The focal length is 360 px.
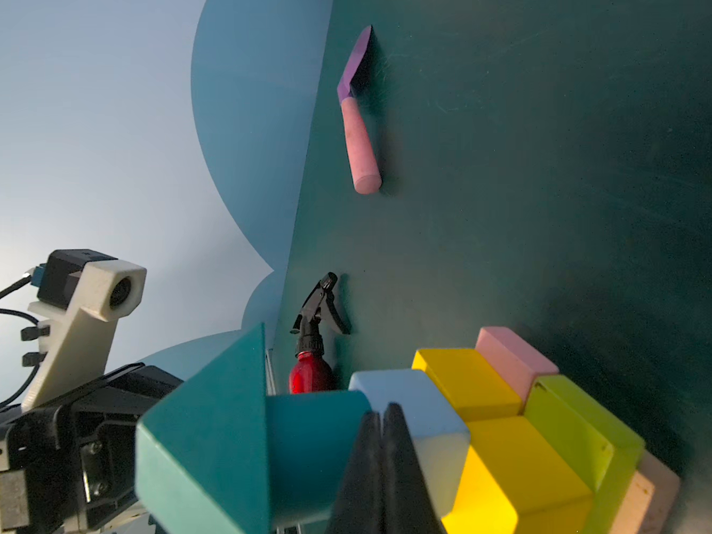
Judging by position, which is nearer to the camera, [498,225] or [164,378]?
[498,225]

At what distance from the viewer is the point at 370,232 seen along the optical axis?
337 mm

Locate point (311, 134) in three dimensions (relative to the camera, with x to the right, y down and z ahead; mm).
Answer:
(-76, -219, 608)

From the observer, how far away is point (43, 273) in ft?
0.724

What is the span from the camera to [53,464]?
0.208 m

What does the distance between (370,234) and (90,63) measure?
0.522m

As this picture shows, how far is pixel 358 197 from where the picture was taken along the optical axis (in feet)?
1.221

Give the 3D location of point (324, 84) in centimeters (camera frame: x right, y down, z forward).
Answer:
(-5.0, -27.8, 55.3)

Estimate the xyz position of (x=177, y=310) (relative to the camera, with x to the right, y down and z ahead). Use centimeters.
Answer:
(-32.5, 6.8, 69.2)

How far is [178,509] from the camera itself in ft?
0.282

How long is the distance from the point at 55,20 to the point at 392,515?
718 mm

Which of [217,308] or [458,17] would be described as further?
[217,308]

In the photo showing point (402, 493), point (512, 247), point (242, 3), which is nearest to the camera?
point (402, 493)

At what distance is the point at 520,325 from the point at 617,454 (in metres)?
0.071

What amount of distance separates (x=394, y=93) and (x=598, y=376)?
0.263 metres

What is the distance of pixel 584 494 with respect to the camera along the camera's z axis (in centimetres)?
10.7

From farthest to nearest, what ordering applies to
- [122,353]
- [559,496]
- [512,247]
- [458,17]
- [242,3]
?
[122,353], [242,3], [458,17], [512,247], [559,496]

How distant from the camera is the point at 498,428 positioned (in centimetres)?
12.2

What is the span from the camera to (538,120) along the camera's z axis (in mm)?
163

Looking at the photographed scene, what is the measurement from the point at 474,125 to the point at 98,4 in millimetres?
607

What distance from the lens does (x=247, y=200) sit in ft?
2.139

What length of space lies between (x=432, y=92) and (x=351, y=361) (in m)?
0.238

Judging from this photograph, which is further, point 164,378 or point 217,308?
point 217,308
